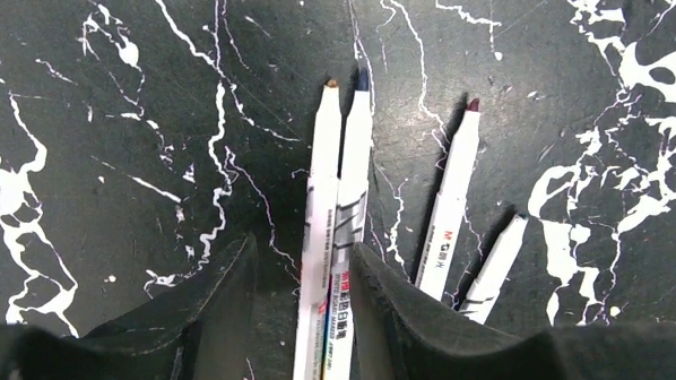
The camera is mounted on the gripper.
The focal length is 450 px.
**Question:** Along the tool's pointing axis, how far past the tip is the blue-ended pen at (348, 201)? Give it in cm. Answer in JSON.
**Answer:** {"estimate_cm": 1.0}

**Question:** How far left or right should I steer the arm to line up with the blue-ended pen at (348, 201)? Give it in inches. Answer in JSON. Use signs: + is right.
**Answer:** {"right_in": 0.6}

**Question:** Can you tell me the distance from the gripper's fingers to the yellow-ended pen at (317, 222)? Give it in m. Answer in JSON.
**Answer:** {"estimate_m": 0.010}

